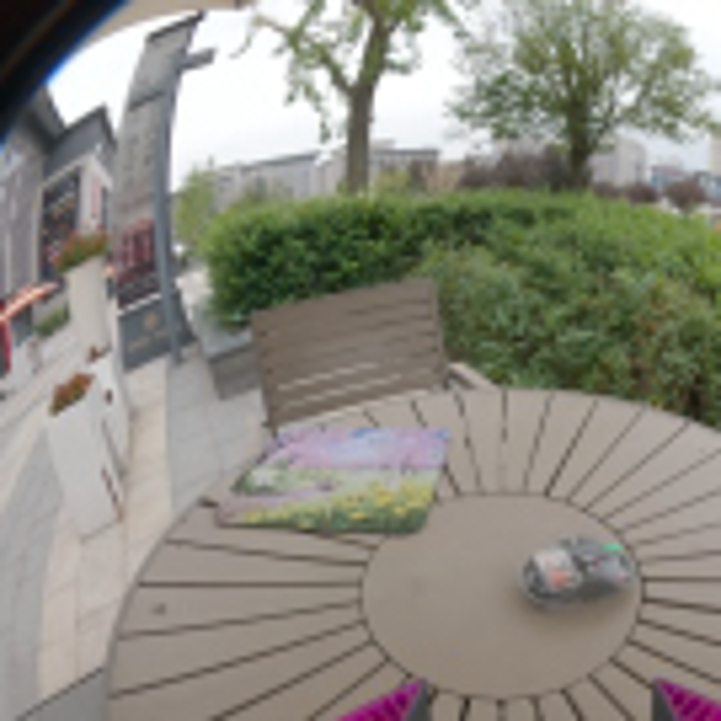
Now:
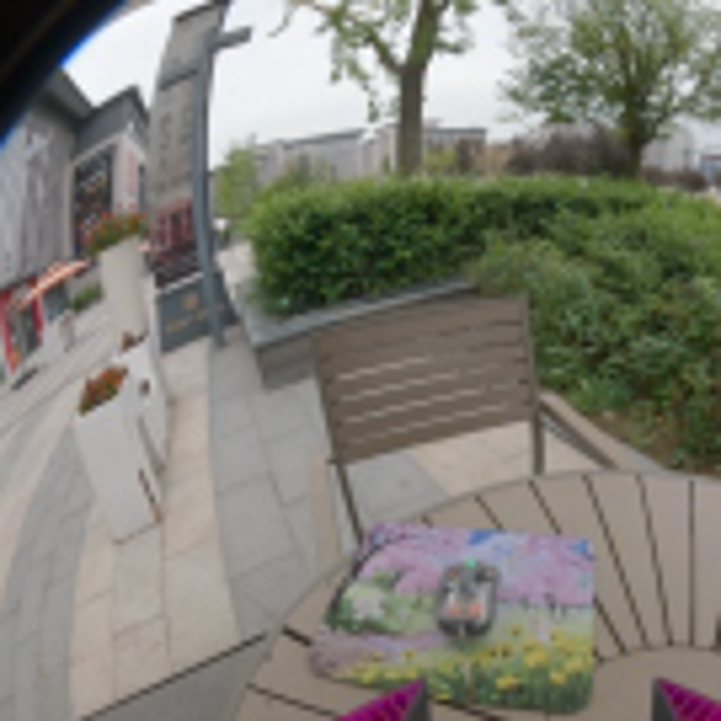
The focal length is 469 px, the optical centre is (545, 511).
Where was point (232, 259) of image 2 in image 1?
[190, 281]
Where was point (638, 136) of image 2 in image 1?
[579, 148]
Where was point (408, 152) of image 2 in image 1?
[356, 171]
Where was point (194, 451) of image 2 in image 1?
[154, 456]
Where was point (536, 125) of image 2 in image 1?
[482, 142]
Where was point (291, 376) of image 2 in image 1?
[242, 386]
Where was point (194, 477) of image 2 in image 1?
[153, 479]
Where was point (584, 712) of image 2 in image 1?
[418, 535]
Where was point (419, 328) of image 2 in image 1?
[341, 307]
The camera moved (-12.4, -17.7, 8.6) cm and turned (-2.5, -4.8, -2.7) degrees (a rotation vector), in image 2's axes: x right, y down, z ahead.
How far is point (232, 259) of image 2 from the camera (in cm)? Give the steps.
Same point in image 1: (190, 281)
Lens distortion: too large to triangulate
Estimated depth ≈ 378.1 cm
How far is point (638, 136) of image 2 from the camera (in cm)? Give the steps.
Same point in image 1: (579, 148)
Lens distortion: too large to triangulate
Estimated depth ≈ 474.5 cm
